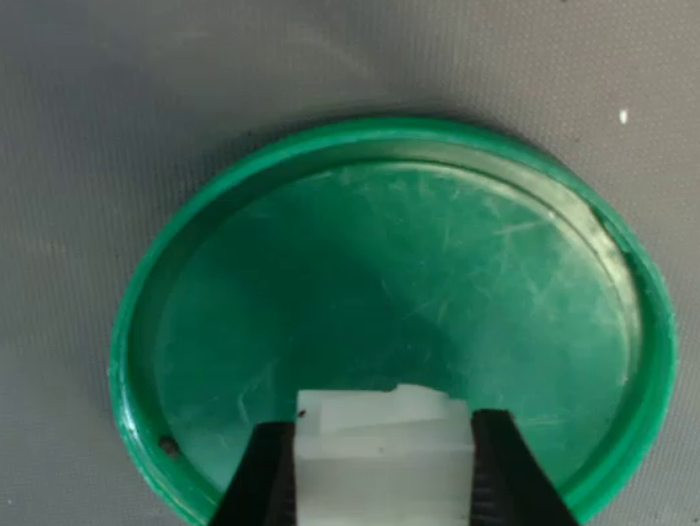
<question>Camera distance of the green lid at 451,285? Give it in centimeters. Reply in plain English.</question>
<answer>Around 12.5 cm.</answer>
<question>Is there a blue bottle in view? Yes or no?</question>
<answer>No</answer>
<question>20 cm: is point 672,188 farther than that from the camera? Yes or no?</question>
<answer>No</answer>
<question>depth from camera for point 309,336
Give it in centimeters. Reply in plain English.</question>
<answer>The depth is 12.9 cm.</answer>
